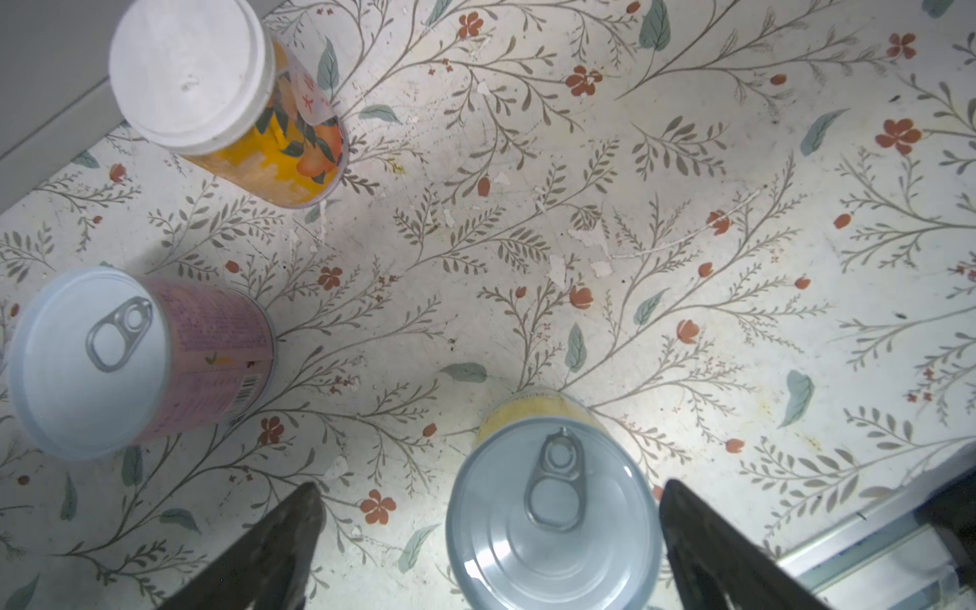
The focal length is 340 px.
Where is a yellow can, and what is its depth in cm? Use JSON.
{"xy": [552, 522], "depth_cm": 12.2}
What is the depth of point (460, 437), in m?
0.186
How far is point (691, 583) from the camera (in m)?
0.082
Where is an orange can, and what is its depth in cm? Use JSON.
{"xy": [211, 90], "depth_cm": 13.3}
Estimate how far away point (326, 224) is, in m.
0.204
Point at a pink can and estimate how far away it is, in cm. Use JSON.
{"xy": [132, 359], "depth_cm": 14.2}
